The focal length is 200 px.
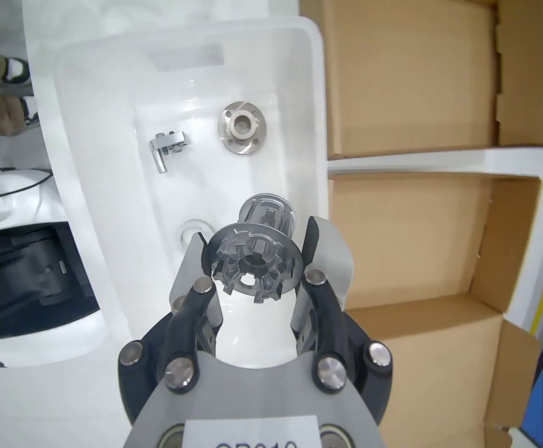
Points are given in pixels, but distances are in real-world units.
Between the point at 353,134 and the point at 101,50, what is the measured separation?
264 millimetres

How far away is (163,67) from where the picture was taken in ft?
0.632

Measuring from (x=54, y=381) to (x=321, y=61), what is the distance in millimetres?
1195

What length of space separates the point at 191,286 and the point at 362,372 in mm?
73

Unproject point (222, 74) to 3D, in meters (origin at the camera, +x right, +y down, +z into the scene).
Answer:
(-0.049, -0.170, 0.224)

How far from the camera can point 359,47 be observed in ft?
0.740

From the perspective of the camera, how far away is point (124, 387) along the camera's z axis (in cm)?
6.2

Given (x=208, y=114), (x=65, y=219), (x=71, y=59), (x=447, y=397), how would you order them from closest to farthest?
(x=71, y=59) < (x=208, y=114) < (x=447, y=397) < (x=65, y=219)

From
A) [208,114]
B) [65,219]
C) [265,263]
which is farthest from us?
[65,219]

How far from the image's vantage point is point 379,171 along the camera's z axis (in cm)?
27.6

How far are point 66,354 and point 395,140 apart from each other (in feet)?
3.016

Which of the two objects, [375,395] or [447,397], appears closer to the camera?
[375,395]

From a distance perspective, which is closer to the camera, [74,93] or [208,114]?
[74,93]

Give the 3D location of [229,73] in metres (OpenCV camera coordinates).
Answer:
(-0.042, -0.170, 0.223)

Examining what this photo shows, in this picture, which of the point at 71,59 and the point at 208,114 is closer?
the point at 71,59

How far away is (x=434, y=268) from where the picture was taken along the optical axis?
0.319 m

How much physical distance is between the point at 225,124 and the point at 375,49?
0.671 feet

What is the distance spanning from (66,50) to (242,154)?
0.173 m

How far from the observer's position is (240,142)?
242mm

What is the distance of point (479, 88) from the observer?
0.260m

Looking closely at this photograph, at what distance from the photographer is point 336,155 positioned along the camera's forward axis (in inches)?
7.47

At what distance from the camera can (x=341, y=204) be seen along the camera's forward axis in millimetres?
278

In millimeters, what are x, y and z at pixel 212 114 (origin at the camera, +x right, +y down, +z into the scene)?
(-65, -130, 240)
